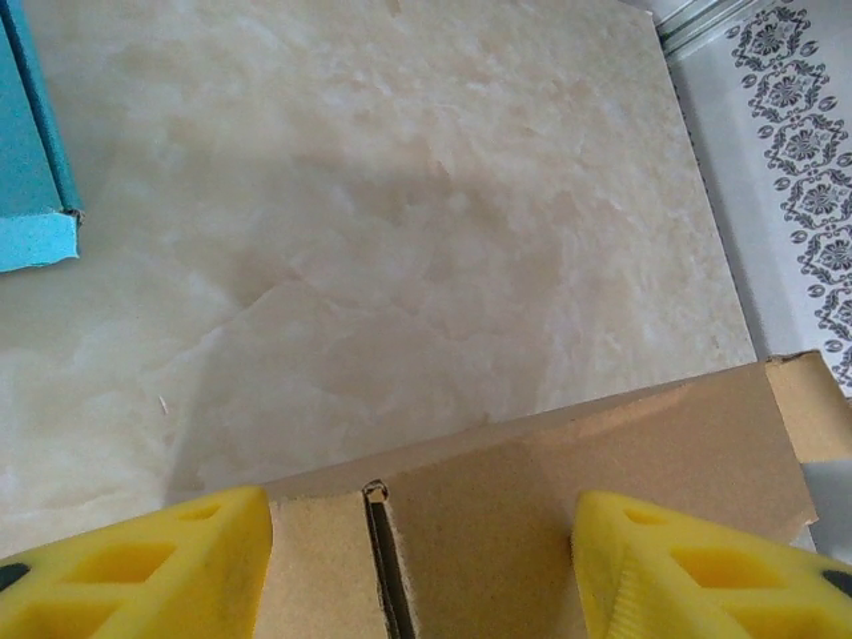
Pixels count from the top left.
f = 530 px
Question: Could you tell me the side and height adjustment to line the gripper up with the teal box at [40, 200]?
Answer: 12 cm to the left; 4 cm up

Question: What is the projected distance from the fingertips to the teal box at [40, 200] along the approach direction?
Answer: 9 cm

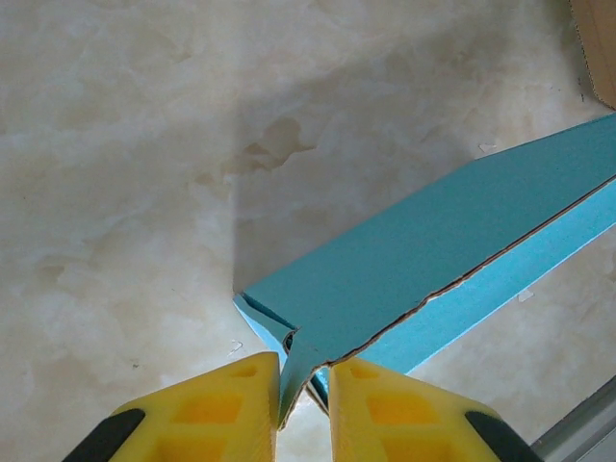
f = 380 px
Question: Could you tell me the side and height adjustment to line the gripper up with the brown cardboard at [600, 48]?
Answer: 23 cm to the right; 7 cm up

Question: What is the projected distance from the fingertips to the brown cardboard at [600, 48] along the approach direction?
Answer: 25 cm

